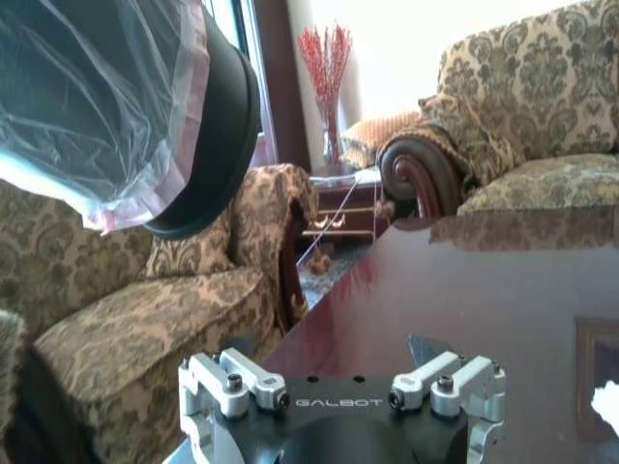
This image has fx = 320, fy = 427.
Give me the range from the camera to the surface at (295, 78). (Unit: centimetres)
Roughly 252.5 centimetres from the viewpoint.
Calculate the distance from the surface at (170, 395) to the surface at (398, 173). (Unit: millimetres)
~1015 millimetres
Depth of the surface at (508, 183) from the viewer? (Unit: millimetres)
Close to 1147 millimetres.
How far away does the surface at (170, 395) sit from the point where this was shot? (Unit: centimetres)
Maybe 71.5 centimetres.
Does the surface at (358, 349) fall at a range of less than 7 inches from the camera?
no
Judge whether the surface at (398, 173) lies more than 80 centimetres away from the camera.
yes
